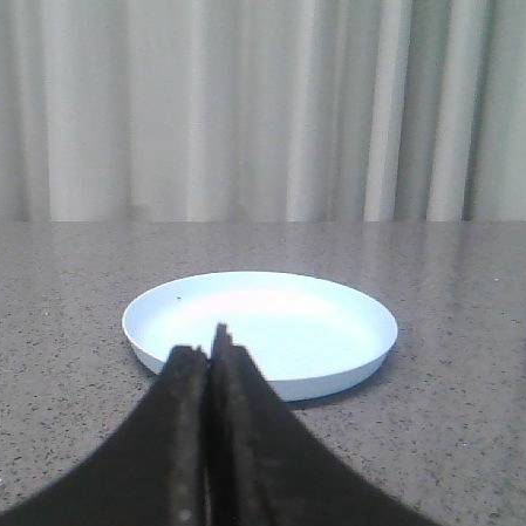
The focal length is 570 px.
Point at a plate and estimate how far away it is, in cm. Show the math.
Pixel: (260, 332)
Edge pixels: (129, 305), (386, 356)
Apparent span = sqrt((386 - 129)^2 + (356 - 305)^2) = 262 px
True span: about 18.0 cm
Depth = focal length * true span / apparent span = 570 * 18.0 / 262 = 39.2 cm
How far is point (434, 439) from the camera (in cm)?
29.1
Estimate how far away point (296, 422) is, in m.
0.087
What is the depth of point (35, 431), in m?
0.297
